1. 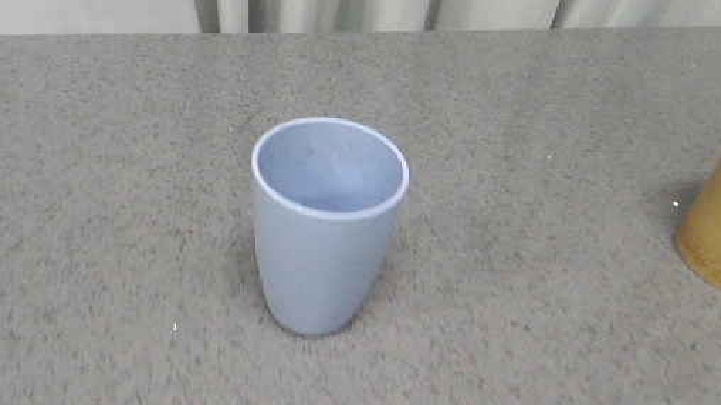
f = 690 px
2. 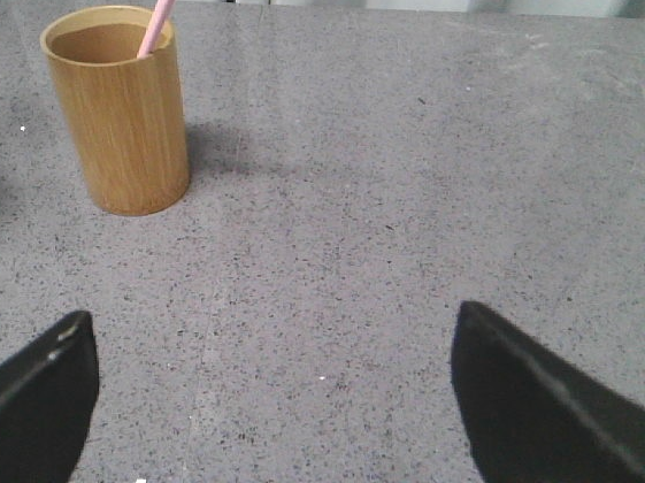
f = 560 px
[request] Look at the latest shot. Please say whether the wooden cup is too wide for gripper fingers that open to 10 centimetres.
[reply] no
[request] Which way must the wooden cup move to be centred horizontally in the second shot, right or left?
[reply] right
